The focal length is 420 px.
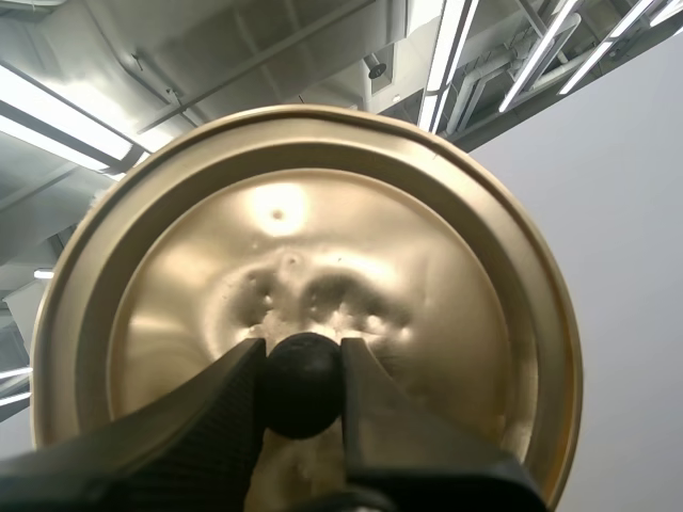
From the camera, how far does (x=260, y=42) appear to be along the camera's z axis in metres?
1.996

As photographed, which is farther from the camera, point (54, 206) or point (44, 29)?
point (54, 206)

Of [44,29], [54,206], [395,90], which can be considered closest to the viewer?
[44,29]

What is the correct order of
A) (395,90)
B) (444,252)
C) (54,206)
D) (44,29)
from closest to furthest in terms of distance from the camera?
(444,252)
(44,29)
(54,206)
(395,90)

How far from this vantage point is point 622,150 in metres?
0.556

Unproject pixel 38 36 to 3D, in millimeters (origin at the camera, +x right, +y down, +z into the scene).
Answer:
(-1271, -895, 1687)

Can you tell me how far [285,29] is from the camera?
6.497 ft

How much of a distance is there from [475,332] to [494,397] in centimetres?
2.3

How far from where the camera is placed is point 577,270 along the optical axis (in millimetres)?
535

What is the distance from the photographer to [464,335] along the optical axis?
14.1 centimetres

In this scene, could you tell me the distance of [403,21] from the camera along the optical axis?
216.7cm

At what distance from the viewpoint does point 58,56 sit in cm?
176.1

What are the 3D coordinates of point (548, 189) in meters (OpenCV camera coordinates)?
(0.277, -0.092, 0.575)

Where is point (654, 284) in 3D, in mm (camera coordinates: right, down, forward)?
(372, 36, 500)

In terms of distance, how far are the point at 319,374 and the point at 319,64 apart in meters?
2.373

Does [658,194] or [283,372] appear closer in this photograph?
[283,372]

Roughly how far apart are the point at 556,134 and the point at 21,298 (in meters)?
4.232

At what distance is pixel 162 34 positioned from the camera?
1804 mm

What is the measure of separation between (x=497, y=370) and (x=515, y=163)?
526 mm

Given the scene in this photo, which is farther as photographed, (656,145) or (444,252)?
(656,145)

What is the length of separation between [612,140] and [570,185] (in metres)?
0.084

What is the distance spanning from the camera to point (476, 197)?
5.37 inches

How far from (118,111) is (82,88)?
190mm
